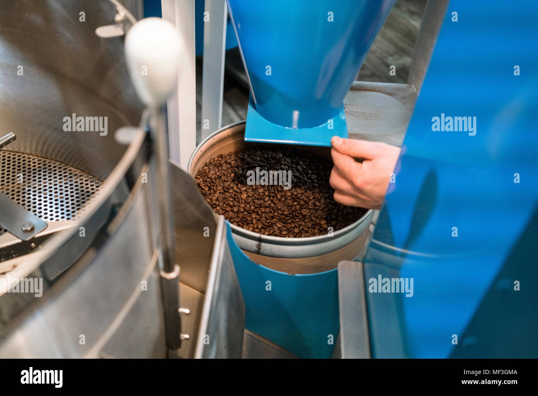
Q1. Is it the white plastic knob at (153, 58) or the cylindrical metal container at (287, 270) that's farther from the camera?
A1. Farther: the cylindrical metal container

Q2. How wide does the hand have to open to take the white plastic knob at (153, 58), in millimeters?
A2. Probably around 43 mm.

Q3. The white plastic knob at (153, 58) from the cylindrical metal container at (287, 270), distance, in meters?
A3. Roughly 0.541 m.

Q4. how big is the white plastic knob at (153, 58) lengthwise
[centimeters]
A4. Maybe 6.9 cm.

